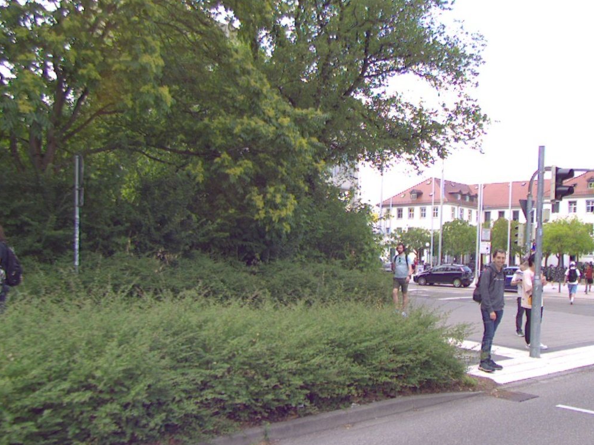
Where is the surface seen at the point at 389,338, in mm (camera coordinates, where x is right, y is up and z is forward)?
(1024, -1230, 6434)

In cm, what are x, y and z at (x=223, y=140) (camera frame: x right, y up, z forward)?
(-173, 185, 1403)

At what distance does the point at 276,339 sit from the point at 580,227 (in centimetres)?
5860

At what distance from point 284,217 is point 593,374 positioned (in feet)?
26.3

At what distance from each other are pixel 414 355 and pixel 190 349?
2577mm

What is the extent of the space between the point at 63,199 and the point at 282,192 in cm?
507

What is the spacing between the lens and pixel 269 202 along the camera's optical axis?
13954 millimetres

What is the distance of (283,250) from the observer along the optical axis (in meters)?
14.8

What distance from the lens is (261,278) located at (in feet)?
44.4

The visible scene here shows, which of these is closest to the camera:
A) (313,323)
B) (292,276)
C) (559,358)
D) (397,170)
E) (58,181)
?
(313,323)

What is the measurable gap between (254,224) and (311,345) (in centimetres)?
964

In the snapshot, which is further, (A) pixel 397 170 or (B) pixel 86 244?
(A) pixel 397 170

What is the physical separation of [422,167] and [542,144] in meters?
19.0

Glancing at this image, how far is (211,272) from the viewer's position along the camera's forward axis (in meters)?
12.4

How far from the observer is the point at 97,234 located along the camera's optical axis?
12319 millimetres

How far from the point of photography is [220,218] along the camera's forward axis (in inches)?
526

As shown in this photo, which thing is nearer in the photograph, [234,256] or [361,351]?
[361,351]

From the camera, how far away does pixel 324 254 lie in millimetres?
17218

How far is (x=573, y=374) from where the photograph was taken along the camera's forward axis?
8.26 m

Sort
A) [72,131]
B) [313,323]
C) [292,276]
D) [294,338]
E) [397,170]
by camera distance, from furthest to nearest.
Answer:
[397,170] → [72,131] → [292,276] → [313,323] → [294,338]

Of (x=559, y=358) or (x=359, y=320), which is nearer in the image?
(x=359, y=320)

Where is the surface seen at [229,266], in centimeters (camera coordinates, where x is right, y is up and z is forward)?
(-156, -99, 1359)

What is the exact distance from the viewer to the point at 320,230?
17.6 m
